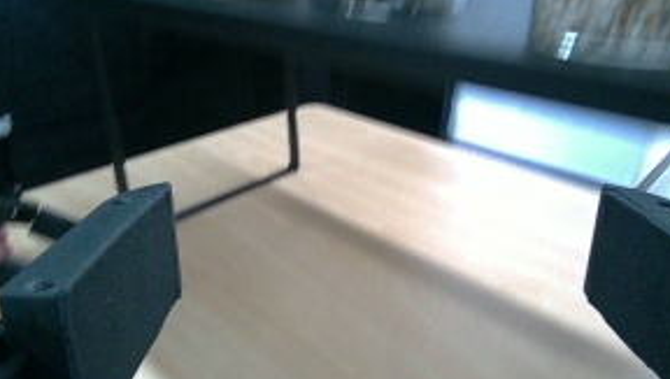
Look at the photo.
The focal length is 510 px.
**Question:** Is the shelf at (501,54) less than 7cm from the camera?
**Answer:** no

**Question:** How far does the surface at (87,89) lie from the point of view of this shot? Tell me briefly.
**Answer:** It's 126.1cm away.

**Question:** What's the camera depth reading for the surface at (510,117)? Tell me briefly.
**Answer:** About 194.6cm.

**Question:** the depth at the surface at (266,203)? Tell me briefly.
**Answer:** I'd estimate 51.7cm.

**Question:** The surface at (68,163) and the surface at (559,91): which one is nearer to the camera? Tell me briefly.
**Answer:** The surface at (559,91) is closer to the camera.

**Question:** dist the surface at (68,163) to the shelf at (501,54)? Tell me briefly.
**Answer:** Close to 135.0cm.

**Question:** Range to the surface at (396,15)? Tell me briefly.
**Answer:** 23.0cm.

